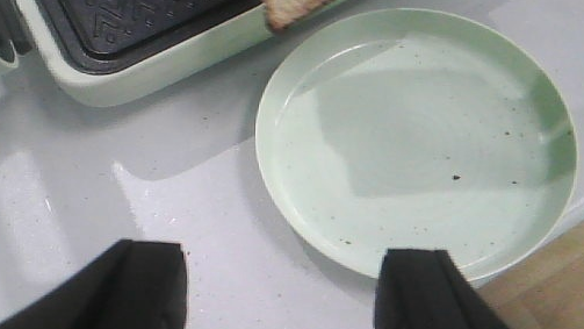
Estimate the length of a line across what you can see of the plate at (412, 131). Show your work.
Actual size ~ 18.4 cm
Edge pixels: (255, 138), (574, 149)
Size in the image = sqrt((574 - 255)**2 + (149 - 138)**2) = 319 px
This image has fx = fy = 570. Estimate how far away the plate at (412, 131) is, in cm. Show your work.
Depth = focal length * actual size / size in the image = 570 * 18.4 / 319 = 32.9 cm
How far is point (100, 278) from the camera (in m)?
0.096
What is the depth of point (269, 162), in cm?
34.2
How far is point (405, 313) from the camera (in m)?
0.092
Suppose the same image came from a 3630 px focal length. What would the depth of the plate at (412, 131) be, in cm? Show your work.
Depth = focal length * actual size / size in the image = 3630 * 18.4 / 319 = 209.4 cm
